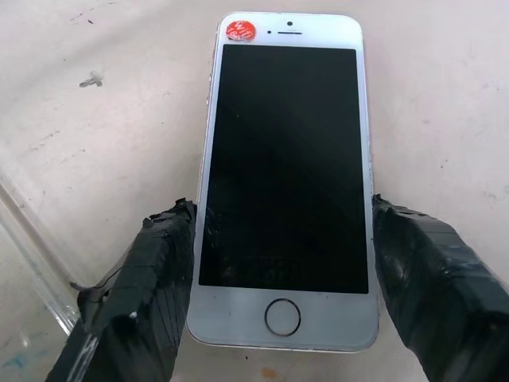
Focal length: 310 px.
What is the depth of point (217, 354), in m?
0.089
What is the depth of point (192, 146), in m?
0.111
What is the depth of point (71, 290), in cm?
9.6
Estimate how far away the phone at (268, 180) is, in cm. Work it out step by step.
True span: about 5.5 cm
Opposite edges: (199, 177), (372, 185)
Span in pixels = sqrt((372 - 199)^2 + (185 - 177)^2) = 173 px
Distance = focal length * true span / span in pixels = 310 * 5.5 / 173 = 9.9 cm
